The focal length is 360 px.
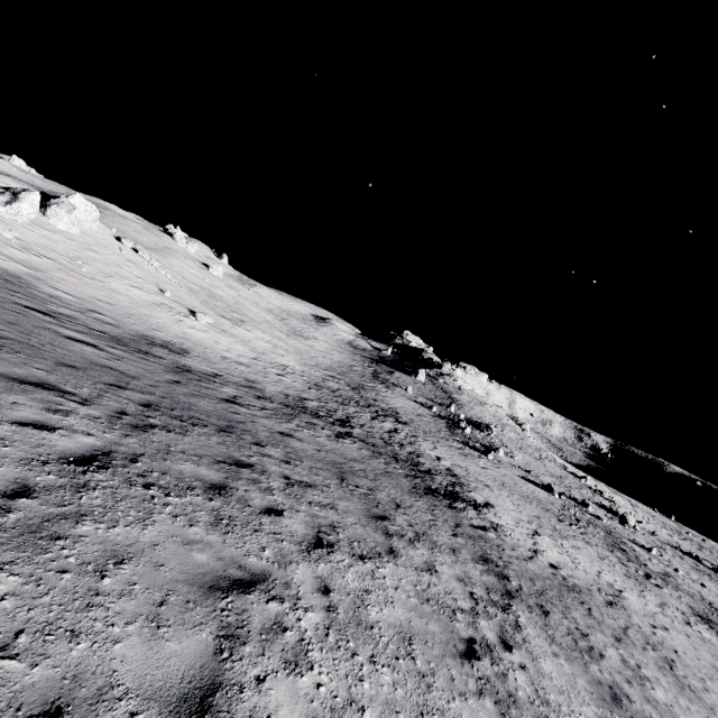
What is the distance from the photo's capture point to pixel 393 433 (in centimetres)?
3036

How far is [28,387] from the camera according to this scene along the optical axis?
671cm

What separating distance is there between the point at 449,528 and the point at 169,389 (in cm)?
1081

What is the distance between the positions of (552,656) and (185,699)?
7.90 metres

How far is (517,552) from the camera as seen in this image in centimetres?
1427

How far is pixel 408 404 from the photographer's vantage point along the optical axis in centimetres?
5834

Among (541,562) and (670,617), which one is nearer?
(541,562)

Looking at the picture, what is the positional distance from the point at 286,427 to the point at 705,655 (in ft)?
60.5

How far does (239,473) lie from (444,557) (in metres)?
5.97

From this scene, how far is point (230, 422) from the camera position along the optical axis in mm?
11883

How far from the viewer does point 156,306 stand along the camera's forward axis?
28.8 m

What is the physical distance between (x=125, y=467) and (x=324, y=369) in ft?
153

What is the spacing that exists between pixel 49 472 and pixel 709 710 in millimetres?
15522

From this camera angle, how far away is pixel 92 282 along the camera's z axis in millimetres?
24500

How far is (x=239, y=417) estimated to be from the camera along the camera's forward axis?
13133 millimetres

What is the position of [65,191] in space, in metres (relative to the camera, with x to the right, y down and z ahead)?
(-53.47, -30.57, 65.44)

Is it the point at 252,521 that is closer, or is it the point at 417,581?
the point at 252,521

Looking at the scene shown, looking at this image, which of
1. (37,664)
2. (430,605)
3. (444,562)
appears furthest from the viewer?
(444,562)

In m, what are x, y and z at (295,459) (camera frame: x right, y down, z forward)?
(-2.01, 3.19, 11.39)

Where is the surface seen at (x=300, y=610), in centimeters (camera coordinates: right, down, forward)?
(-77, 329, 470)

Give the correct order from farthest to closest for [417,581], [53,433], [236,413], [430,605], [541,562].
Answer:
[541,562], [236,413], [417,581], [430,605], [53,433]

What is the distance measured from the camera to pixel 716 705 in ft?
31.7

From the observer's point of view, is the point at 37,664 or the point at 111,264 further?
the point at 111,264
